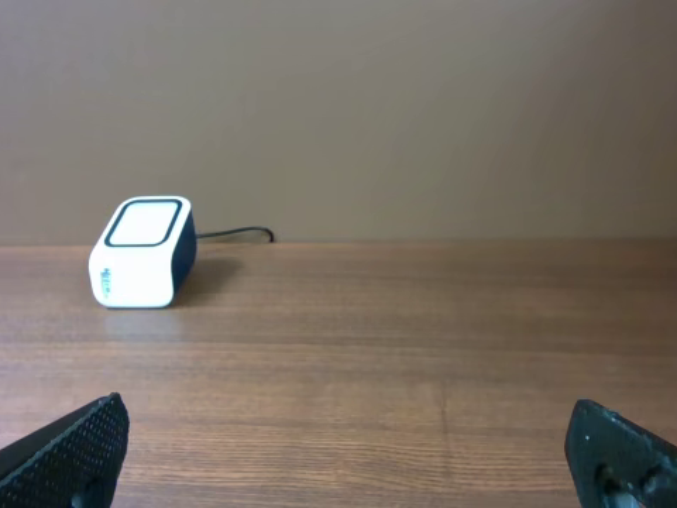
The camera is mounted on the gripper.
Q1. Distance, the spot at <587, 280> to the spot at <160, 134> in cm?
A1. 54.8 cm

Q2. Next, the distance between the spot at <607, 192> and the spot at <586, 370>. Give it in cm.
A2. 31.2 cm

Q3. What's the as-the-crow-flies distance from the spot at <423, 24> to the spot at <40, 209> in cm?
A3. 56.2 cm

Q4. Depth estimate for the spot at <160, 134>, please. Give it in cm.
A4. 58.5 cm

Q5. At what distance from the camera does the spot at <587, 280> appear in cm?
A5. 51.6 cm

